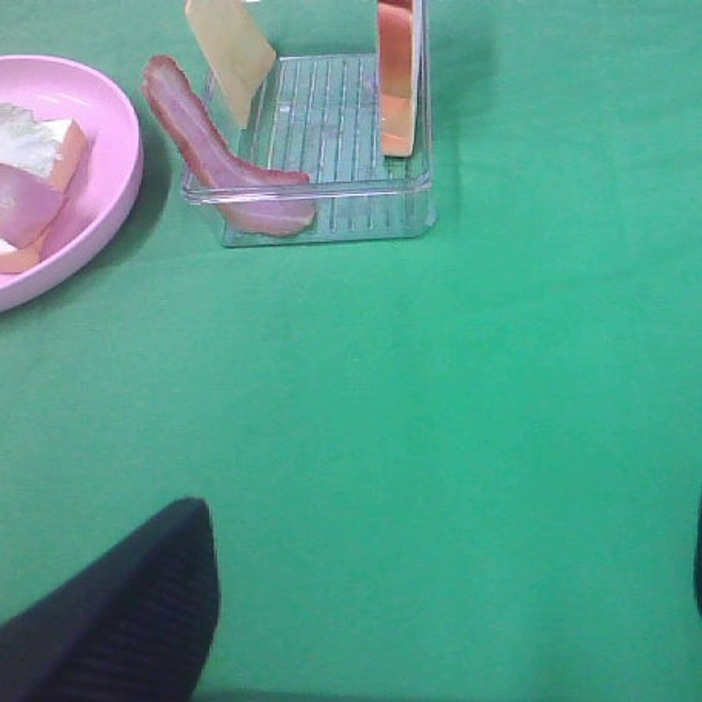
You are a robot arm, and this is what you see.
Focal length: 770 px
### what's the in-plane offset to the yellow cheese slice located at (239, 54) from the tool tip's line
left: 117 mm, up: 67 mm

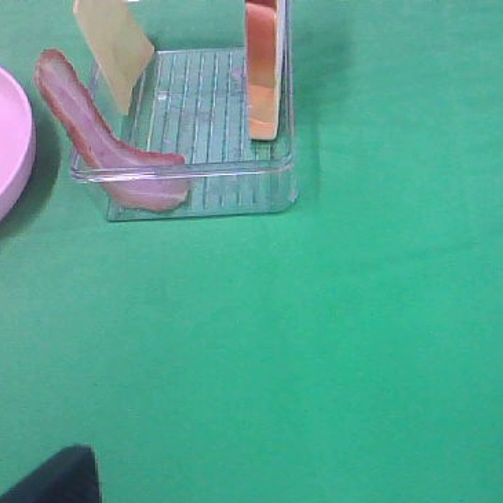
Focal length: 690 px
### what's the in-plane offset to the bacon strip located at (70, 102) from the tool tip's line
left: 126 mm, up: 39 mm

